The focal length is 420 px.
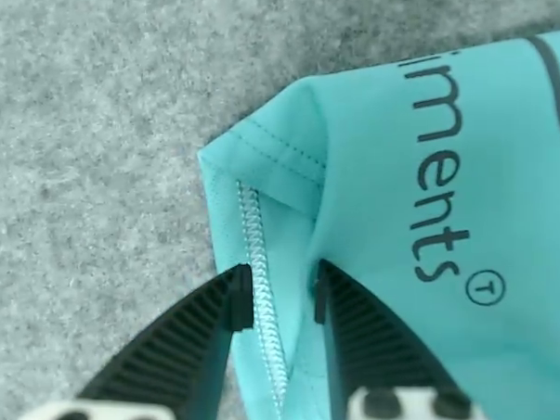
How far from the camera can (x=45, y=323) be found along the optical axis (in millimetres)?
152

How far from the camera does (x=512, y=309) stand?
0.423ft

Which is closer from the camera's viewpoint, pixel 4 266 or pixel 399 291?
pixel 399 291

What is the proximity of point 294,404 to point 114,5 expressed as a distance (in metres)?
0.144

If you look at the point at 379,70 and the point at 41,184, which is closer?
the point at 379,70

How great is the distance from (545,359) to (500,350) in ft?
0.046

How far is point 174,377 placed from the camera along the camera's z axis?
0.280 feet

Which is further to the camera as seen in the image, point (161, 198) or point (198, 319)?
point (161, 198)

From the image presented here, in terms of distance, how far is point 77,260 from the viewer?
0.148m

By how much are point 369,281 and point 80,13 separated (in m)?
0.127

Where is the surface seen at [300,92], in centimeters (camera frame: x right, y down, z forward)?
(0.6, -3.5, 12.5)

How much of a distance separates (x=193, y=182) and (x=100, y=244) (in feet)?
0.131

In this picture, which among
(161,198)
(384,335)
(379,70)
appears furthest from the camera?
(161,198)

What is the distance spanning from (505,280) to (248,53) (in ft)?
0.349

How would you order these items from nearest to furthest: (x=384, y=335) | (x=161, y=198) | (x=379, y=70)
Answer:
(x=384, y=335) < (x=379, y=70) < (x=161, y=198)

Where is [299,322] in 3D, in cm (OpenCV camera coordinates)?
(0.6, 3.7, 13.7)

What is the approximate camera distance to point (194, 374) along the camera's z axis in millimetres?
86

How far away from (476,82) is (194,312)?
0.101 meters

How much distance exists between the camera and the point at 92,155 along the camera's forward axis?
143mm

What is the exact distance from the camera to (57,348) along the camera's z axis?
0.153m

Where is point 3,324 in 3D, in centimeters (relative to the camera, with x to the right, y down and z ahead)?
(-10.1, 4.2, 15.3)

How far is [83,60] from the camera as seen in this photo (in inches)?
5.47

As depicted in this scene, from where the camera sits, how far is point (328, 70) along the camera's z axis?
134 millimetres
